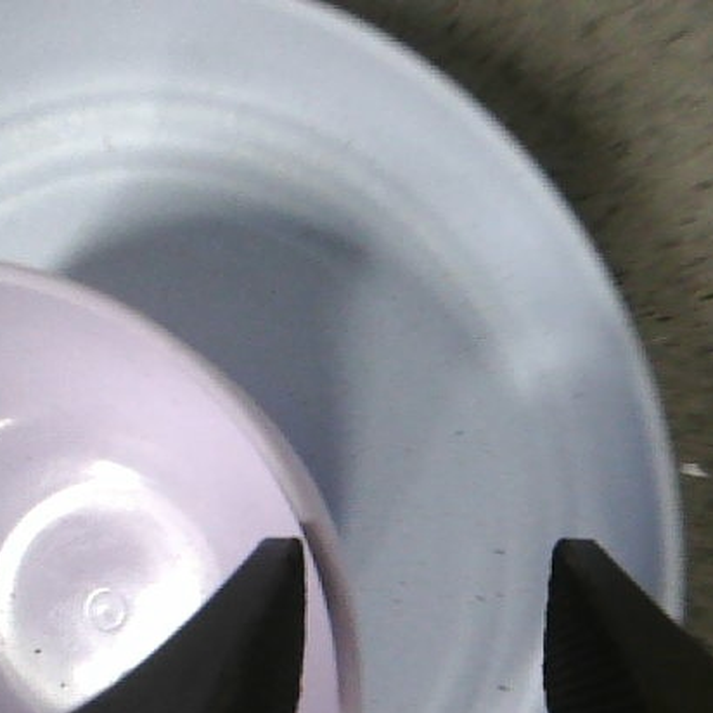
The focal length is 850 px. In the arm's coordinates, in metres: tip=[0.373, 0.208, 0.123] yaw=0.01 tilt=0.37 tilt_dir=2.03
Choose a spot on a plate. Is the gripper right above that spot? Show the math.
Plate: pixel (255, 172)
Spot straight below the gripper: (473, 529)
Offset right in the picture ≈ -0.045 m
Offset up in the picture ≈ 0.071 m
Picture right, in the arm's axes = (cos(yaw), sin(yaw)) = (cos(0.01), sin(0.01)) = (1.000, 0.010)
Picture up, in the arm's axes = (-sin(yaw), cos(yaw)) = (-0.010, 1.000)
Move = offset right × picture right + offset up × picture up = -0.045 × (1.000, 0.010) + 0.071 × (-0.010, 1.000) = (-0.046, 0.071) m
Goal = tip + move = (0.373, 0.208) + (-0.046, 0.071) = (0.327, 0.279) m
Distance to move = √((-0.046)² + 0.071²) = 0.085 m
Lined up (within 0.02 m)? 0.085 ≥ 0.02, so no
